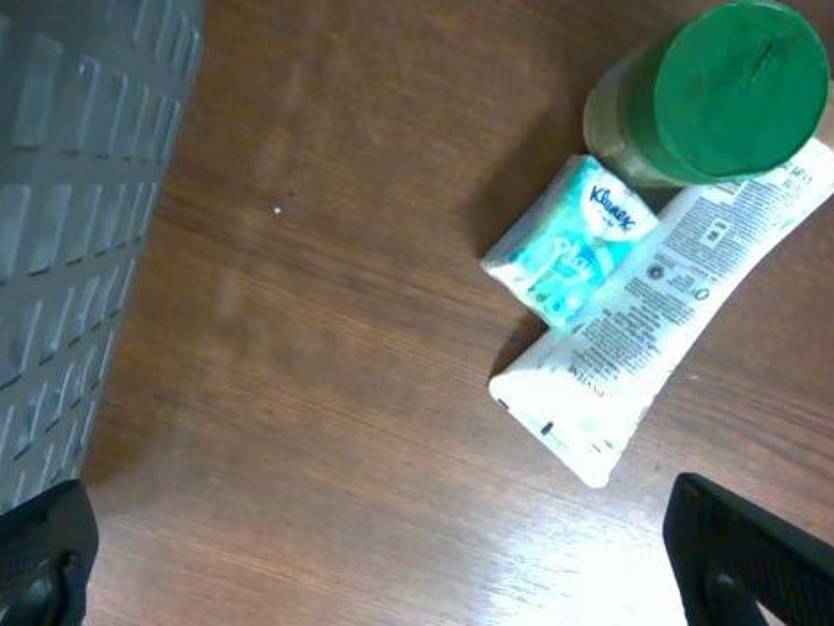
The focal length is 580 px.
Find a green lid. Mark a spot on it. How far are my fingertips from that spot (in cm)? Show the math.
Where the fingertips would meet: pixel (379, 511), depth ≈ 9.5 cm
Green lid: pixel (727, 97), depth ≈ 21.7 cm
Forward = object depth - fingertip depth = 21.7 - 9.5 = 12.2 cm
Right of the fingertips ≈ 13.0 cm
Down from the fingertips ≈ -11.2 cm
Distance = √(forward² + right² + down²) = √(12.2² + 13.0² + (-11.2)²) = 21.1 cm
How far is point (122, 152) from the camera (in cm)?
20.5
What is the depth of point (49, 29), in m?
0.13
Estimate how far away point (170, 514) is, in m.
0.34
